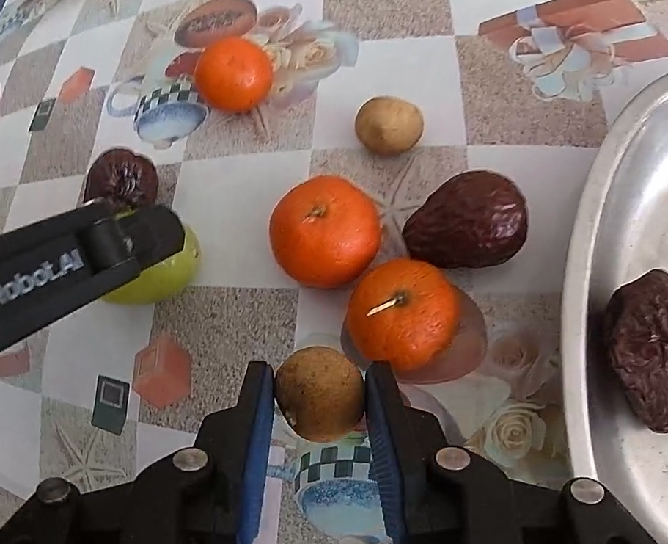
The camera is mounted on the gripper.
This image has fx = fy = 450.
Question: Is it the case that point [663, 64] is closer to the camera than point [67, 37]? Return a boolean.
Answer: true

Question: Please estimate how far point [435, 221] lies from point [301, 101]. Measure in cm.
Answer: 9.8 cm

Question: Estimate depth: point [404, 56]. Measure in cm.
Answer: 19.9 cm

